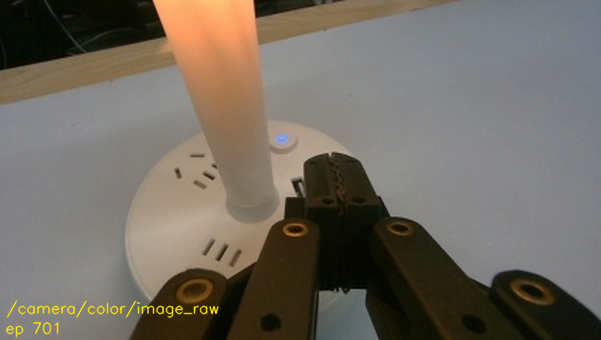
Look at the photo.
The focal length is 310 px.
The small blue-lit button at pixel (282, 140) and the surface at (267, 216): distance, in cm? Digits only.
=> 4.7
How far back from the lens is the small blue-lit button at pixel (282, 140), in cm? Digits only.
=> 16.7
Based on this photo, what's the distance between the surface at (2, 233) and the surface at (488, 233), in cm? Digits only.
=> 26.7
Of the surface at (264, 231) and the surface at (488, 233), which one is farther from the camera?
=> surface at (488, 233)
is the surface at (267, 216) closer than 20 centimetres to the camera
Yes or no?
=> Yes
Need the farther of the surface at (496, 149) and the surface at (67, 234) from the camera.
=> surface at (496, 149)
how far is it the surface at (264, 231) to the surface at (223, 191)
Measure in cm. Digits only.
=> 3.0
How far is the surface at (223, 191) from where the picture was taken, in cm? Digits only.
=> 14.7
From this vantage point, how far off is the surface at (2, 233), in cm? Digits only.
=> 16.9
